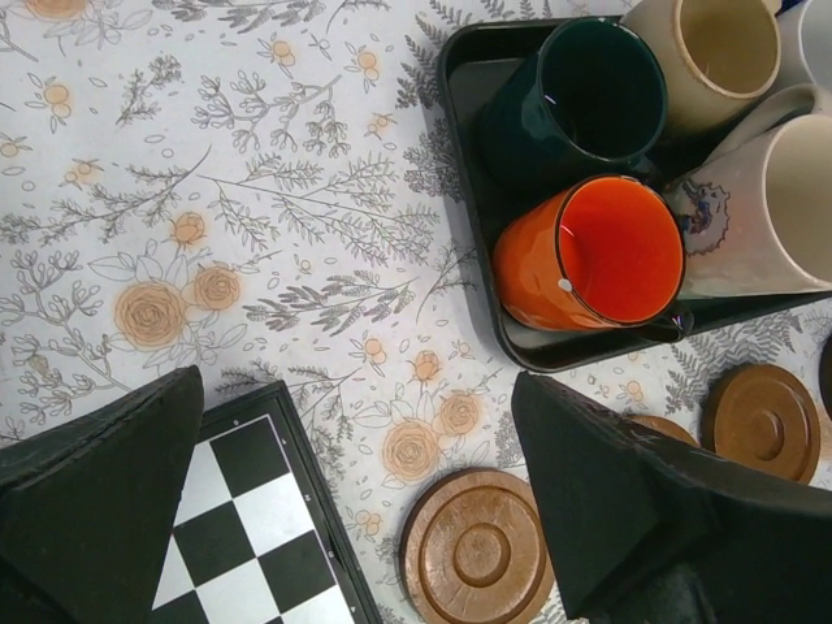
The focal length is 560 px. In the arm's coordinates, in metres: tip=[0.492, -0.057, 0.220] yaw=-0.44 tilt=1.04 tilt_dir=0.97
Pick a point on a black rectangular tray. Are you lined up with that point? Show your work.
Black rectangular tray: at (488, 48)
Going straight down, the gripper lands at: (279, 393)
Offset right in the picture ~ 0.140 m
Offset up in the picture ~ 0.243 m
Picture right, in the arm's axes = (cos(yaw), sin(yaw)) = (cos(-0.44), sin(-0.44)) = (0.905, -0.426)
Picture up, in the arm's axes = (-sin(yaw), cos(yaw)) = (0.426, 0.905)
Move = offset right * picture right + offset up * picture up = 0.140 * (0.905, -0.426) + 0.243 * (0.426, 0.905) = (0.230, 0.160) m
Target = tip + move = (0.492, -0.057) + (0.230, 0.160) = (0.722, 0.103) m
Distance to move = sqrt(0.230**2 + 0.160**2) = 0.280 m
Lined up (within 0.02 m)? 0.280 >= 0.02, so no
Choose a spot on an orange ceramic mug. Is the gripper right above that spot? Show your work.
Orange ceramic mug: at (588, 254)
Going straight down, the gripper lands at: (279, 393)
Offset right in the picture ~ 0.212 m
Offset up in the picture ~ 0.097 m
Picture right, in the arm's axes = (cos(yaw), sin(yaw)) = (cos(-0.44), sin(-0.44)) = (0.905, -0.426)
Picture up, in the arm's axes = (-sin(yaw), cos(yaw)) = (0.426, 0.905)
Move = offset right * picture right + offset up * picture up = 0.212 * (0.905, -0.426) + 0.097 * (0.426, 0.905) = (0.233, -0.003) m
Target = tip + move = (0.492, -0.057) + (0.233, -0.003) = (0.725, -0.060) m
Distance to move = sqrt(0.233**2 + (-0.003)**2) = 0.233 m
Lined up (within 0.02 m)? 0.233 >= 0.02, so no
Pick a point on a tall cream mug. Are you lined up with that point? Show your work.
Tall cream mug: at (783, 207)
Going straight down, the gripper lands at: (279, 393)
Offset right in the picture ~ 0.287 m
Offset up in the picture ~ 0.112 m
Picture right, in the arm's axes = (cos(yaw), sin(yaw)) = (cos(-0.44), sin(-0.44)) = (0.905, -0.426)
Picture up, in the arm's axes = (-sin(yaw), cos(yaw)) = (0.426, 0.905)
Move = offset right * picture right + offset up * picture up = 0.287 * (0.905, -0.426) + 0.112 * (0.426, 0.905) = (0.307, -0.021) m
Target = tip + move = (0.492, -0.057) + (0.307, -0.021) = (0.799, -0.078) m
Distance to move = sqrt(0.307**2 + (-0.021)**2) = 0.308 m
Lined up (within 0.02 m)? 0.308 >= 0.02, so no
